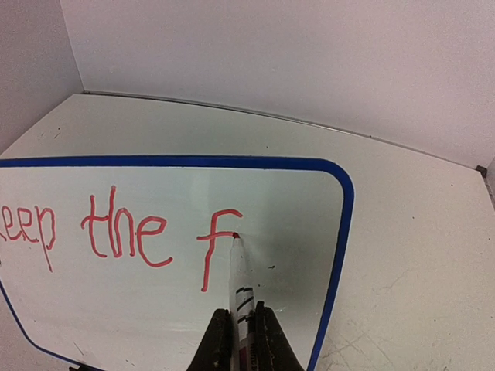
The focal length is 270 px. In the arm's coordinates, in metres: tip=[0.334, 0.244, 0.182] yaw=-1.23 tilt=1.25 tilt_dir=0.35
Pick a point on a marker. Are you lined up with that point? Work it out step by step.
Marker: pixel (243, 304)
Spot straight below the gripper: (247, 320)
Offset right in the image ≈ -0.002 m
Offset up in the image ≈ 0.004 m
Image right, in the arm's axes = (cos(yaw), sin(yaw)) = (cos(-1.23), sin(-1.23)) = (0.334, -0.942)
Image up, in the arm's axes = (-sin(yaw), cos(yaw)) = (0.942, 0.334)
Move = offset right × image right + offset up × image up = -0.002 × (0.334, -0.942) + 0.004 × (0.942, 0.334) = (0.003, 0.003) m
New position = tip + move = (0.334, 0.244) + (0.003, 0.003) = (0.337, 0.247) m
Distance to move = √(0.003² + 0.003²) = 0.004 m
Lined up (within 0.02 m)? 0.004 < 0.02, so yes
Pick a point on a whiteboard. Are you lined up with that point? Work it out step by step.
Whiteboard: pixel (104, 297)
Spot straight below the gripper: (247, 320)
Offset right in the image ≈ -0.103 m
Offset up in the image ≈ 0.030 m
Image right, in the arm's axes = (cos(yaw), sin(yaw)) = (cos(-1.23), sin(-1.23)) = (0.334, -0.942)
Image up, in the arm's axes = (-sin(yaw), cos(yaw)) = (0.942, 0.334)
Move = offset right × image right + offset up × image up = -0.103 × (0.334, -0.942) + 0.030 × (0.942, 0.334) = (-0.006, 0.107) m
New position = tip + move = (0.334, 0.244) + (-0.006, 0.107) = (0.328, 0.351) m
Distance to move = √((-0.006)² + 0.107²) = 0.107 m
Lined up (within 0.02 m)? 0.107 ≥ 0.02, so no
